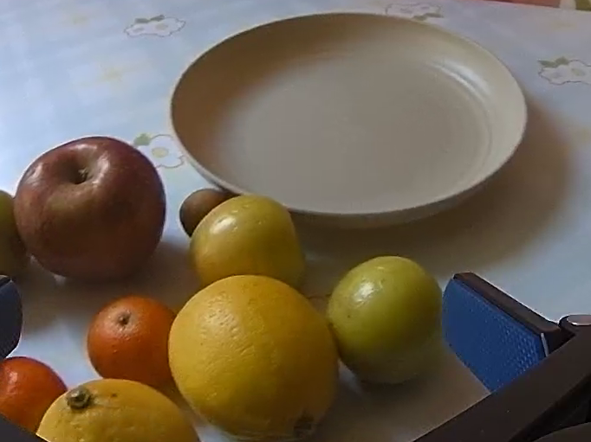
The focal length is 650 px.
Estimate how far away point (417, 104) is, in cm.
36.9
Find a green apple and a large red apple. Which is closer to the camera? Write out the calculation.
Green apple: pixel (384, 306), depth ≈ 21.2 cm
Large red apple: pixel (90, 204), depth ≈ 25.6 cm
Compare the depths: 21.2 < 25.6
Closer to the camera: green apple
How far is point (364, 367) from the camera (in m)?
0.215
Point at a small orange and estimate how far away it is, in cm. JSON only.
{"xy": [129, 337], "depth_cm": 22.8}
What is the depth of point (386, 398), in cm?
22.6
